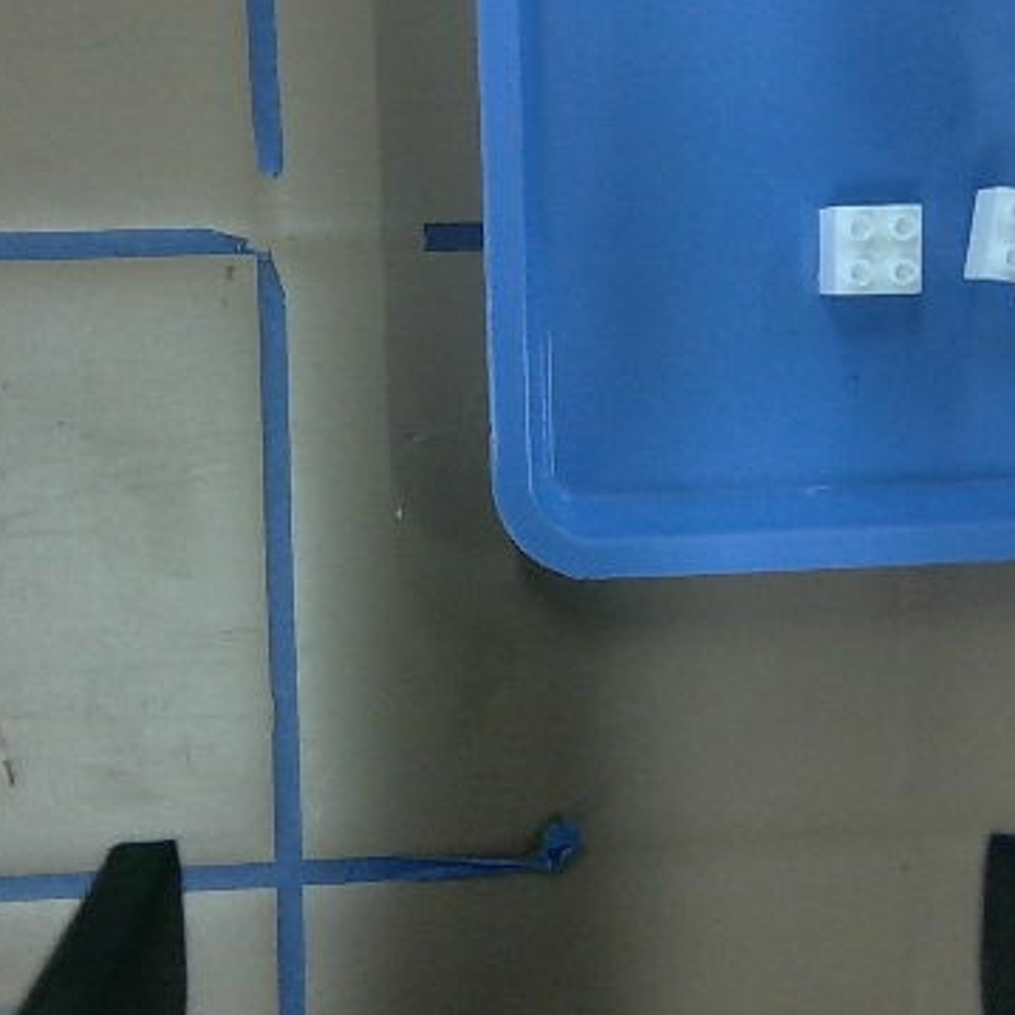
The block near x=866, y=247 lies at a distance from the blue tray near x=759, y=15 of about 9 centimetres.
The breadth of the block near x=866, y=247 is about 4 centimetres.
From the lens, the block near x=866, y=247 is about 47 centimetres away.
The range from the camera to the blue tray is 48 centimetres.
